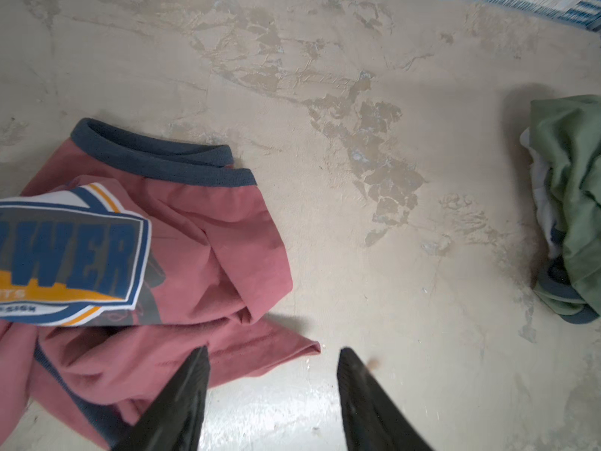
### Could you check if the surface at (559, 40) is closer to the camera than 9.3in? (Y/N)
N

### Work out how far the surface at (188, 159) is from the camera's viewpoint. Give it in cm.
22.6cm

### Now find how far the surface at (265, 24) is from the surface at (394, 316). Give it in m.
0.342m

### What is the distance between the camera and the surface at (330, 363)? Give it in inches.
10.4in

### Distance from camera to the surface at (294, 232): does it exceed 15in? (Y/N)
N

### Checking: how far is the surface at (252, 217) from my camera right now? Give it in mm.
231mm

